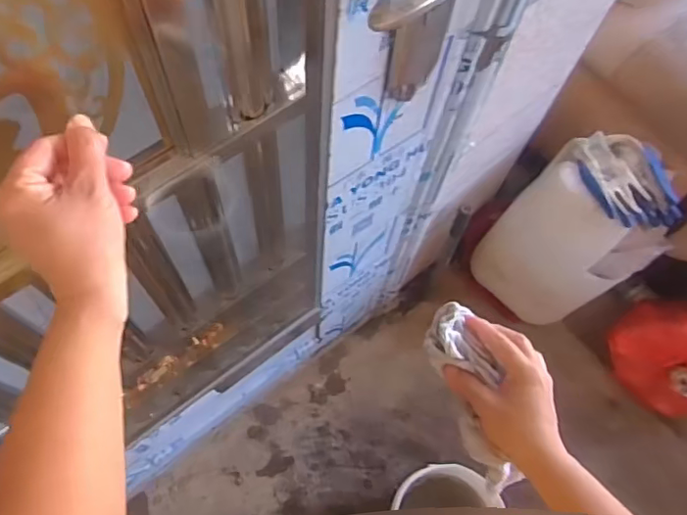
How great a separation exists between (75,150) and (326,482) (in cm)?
111.5

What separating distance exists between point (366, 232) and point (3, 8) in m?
0.666

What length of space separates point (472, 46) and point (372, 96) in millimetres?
138

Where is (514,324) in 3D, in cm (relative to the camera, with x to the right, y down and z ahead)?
(42.7, 17.1, 147.6)

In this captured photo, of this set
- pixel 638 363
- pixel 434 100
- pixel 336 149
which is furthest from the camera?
pixel 638 363

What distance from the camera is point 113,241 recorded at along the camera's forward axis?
32.8 cm

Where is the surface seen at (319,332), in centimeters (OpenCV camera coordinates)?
(-5.5, 16.7, 124.6)

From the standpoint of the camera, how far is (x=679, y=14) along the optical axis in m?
1.235

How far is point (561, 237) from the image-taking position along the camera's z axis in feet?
3.998

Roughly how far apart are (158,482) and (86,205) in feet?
3.544

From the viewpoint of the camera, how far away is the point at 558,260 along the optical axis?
1.251 m

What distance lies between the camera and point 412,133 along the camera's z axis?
2.347 ft

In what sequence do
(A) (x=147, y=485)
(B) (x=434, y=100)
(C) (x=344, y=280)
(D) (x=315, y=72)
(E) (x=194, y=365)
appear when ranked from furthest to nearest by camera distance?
1. (A) (x=147, y=485)
2. (C) (x=344, y=280)
3. (E) (x=194, y=365)
4. (B) (x=434, y=100)
5. (D) (x=315, y=72)

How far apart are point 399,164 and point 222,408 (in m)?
0.716

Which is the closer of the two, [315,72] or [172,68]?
[172,68]

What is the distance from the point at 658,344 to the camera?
1346mm

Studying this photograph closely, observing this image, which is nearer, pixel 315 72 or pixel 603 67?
pixel 315 72

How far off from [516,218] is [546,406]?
84.8cm

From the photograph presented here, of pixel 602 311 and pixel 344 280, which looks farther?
pixel 602 311

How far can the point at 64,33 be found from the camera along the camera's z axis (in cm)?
31.6

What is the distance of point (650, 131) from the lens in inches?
56.07

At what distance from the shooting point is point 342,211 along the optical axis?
762 mm

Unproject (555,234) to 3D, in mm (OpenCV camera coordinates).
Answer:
(438, -47, 1227)
